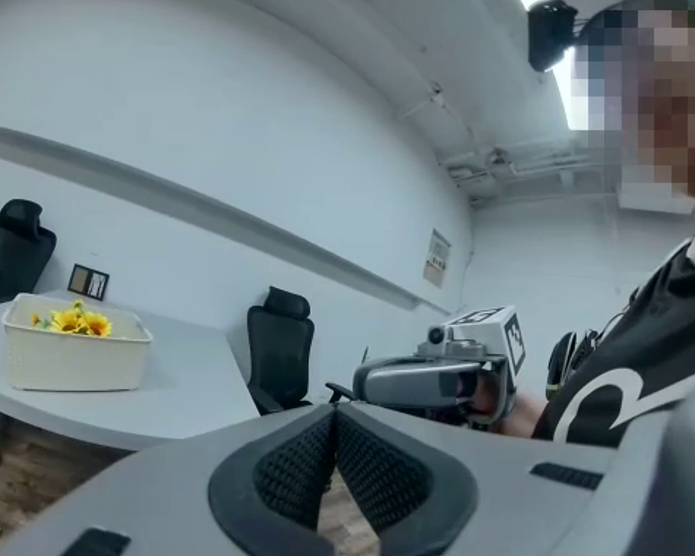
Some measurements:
### Checking: how far is the spot at <427, 160> from the spot at <486, 269> in cm? A rough figure will do. Digits only.
142

### 150 cm: is the spot at <427, 160> farther than that from the camera? Yes or no?
yes

### Is it the spot at <177, 183> or the spot at <486, 269> that's closer to the camera?
spot at <177, 183>

